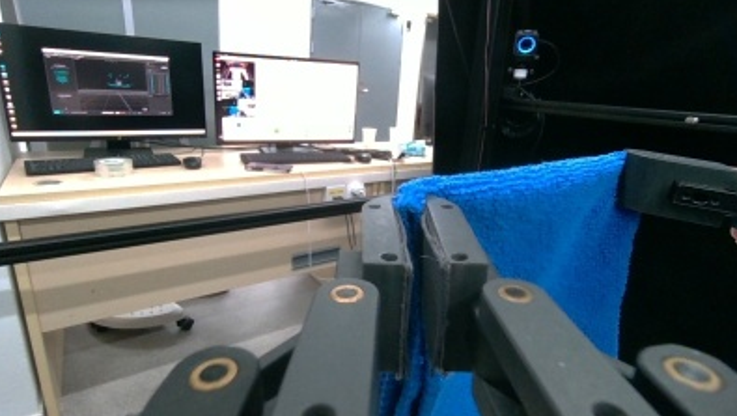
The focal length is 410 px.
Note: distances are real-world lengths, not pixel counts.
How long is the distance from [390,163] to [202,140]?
0.78 metres

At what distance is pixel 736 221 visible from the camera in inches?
6.31

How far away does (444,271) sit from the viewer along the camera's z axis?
0.07 metres

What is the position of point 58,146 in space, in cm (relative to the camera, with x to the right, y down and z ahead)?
(-112.0, -22.3, 143.7)

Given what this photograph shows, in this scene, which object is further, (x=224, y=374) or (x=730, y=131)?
(x=730, y=131)

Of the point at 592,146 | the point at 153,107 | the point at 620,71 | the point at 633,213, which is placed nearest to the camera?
the point at 633,213

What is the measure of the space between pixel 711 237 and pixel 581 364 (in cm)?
129.4

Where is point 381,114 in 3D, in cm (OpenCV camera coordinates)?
(14.8, -105.2, 455.4)

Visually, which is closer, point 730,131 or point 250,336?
point 730,131

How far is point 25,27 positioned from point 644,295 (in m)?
2.04

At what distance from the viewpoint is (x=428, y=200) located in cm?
10.3

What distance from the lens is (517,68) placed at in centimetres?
137.9

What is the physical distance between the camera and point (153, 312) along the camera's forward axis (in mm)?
1631

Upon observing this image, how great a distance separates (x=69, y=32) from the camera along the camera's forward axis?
4.214 ft

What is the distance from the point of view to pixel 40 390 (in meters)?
1.16

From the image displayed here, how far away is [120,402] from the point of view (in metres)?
1.31

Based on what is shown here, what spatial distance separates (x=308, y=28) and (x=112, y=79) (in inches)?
108.11

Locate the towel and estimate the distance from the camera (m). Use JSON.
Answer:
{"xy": [549, 235], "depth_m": 0.159}
